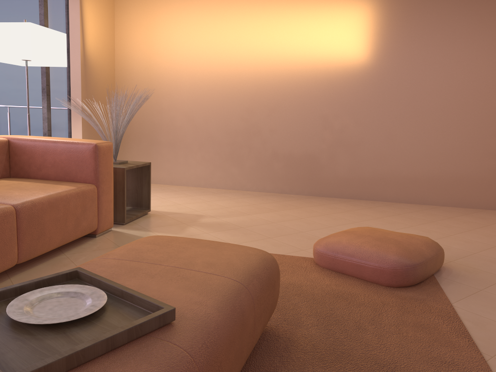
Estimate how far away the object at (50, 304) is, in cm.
112.1
